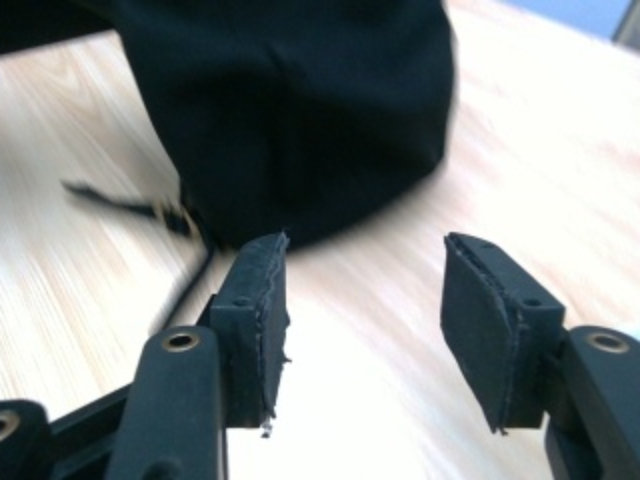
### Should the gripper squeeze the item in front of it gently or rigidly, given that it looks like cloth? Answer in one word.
Gently

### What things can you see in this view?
Dark fabric item, wood-grain surface, gripper jaws

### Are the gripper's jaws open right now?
Yes, they're apart

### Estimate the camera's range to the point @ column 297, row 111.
19.6 centimetres.

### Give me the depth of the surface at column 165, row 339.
7.1 centimetres.

